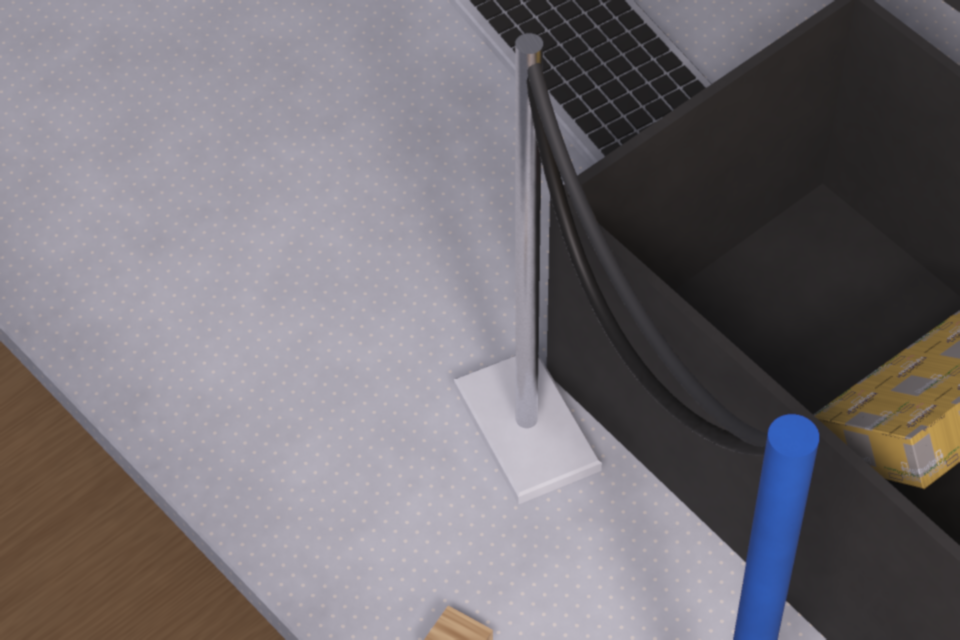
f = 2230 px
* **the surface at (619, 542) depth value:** 1.63 m
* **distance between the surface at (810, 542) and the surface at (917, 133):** 0.35 m
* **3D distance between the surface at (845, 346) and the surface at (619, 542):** 0.25 m
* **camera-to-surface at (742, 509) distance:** 1.57 m
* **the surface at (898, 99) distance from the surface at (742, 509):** 0.34 m
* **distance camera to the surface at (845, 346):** 1.72 m
